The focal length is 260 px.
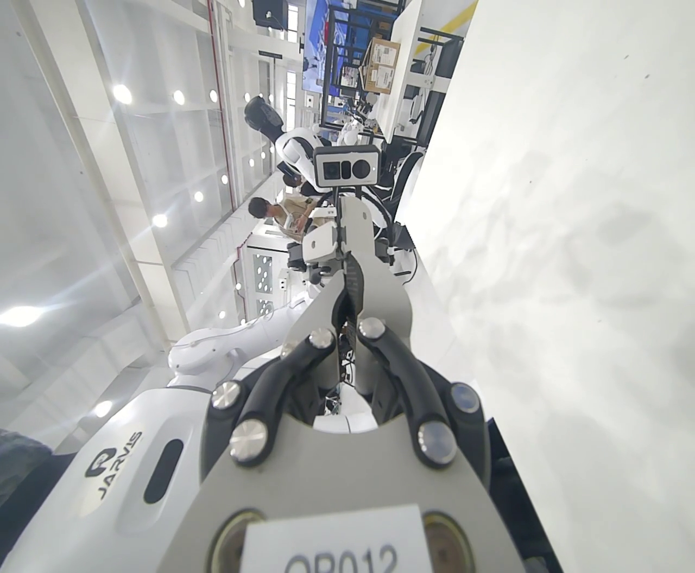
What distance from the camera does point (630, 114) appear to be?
0.530ft

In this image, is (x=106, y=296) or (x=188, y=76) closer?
(x=106, y=296)

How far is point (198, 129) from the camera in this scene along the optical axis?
467.8 centimetres

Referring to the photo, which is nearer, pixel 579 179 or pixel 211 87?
pixel 579 179

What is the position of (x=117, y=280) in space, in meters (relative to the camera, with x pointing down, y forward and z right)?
(0.093, 3.905, -3.838)

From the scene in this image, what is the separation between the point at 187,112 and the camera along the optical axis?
14.407ft

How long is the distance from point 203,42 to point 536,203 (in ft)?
21.936

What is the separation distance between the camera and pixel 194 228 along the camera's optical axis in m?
4.992

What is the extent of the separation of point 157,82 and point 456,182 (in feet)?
18.149

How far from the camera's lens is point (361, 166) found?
9.19 inches

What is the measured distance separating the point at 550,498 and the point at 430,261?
1.045 feet

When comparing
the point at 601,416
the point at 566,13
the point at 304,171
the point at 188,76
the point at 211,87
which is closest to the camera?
the point at 601,416

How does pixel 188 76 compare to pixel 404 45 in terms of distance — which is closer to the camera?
pixel 404 45

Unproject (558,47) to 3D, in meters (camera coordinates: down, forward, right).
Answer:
(-0.211, 0.225, 0.190)

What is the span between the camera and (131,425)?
355 mm

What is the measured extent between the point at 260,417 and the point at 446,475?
1.81 inches

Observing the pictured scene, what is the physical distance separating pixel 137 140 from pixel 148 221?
1218 mm

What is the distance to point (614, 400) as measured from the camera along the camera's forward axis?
0.149m

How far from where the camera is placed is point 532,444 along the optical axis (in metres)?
0.195

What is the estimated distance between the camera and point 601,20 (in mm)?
187

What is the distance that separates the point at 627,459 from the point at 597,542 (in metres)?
0.057

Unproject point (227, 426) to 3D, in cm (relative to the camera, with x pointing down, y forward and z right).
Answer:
(4.1, 6.5, -3.4)

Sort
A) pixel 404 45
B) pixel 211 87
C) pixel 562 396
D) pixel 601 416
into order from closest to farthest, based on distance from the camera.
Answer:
pixel 601 416 → pixel 562 396 → pixel 404 45 → pixel 211 87
